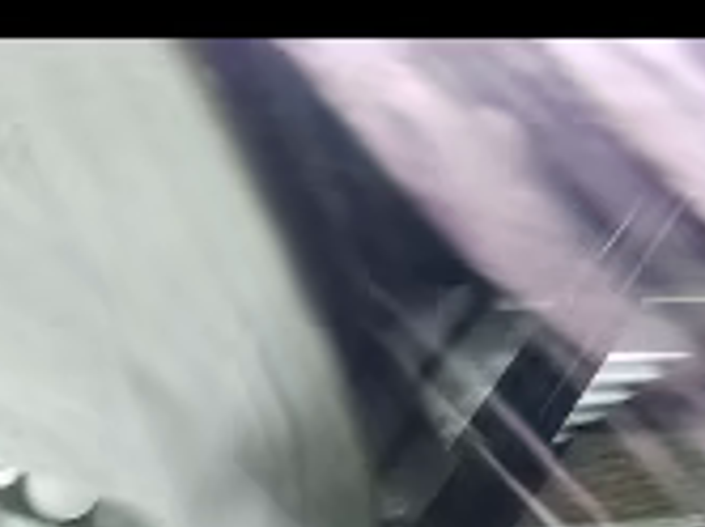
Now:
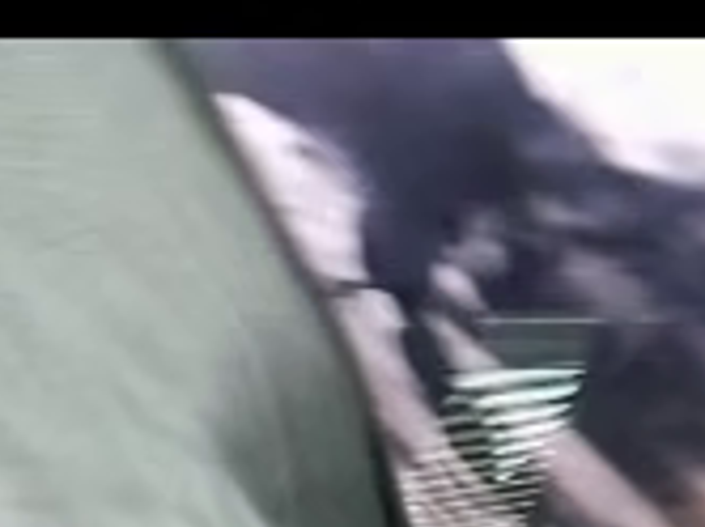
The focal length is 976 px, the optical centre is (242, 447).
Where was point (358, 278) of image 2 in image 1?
moved
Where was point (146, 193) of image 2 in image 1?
out of view
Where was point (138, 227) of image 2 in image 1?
out of view
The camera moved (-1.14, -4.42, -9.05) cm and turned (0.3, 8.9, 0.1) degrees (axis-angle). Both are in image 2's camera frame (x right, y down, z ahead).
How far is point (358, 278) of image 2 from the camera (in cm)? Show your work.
Match in image 1: it moved, so can't triangulate
Estimated depth ≈ 14.5 cm
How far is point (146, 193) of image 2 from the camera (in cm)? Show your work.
Match in image 1: out of view, so can't triangulate
Estimated depth ≈ 15.6 cm
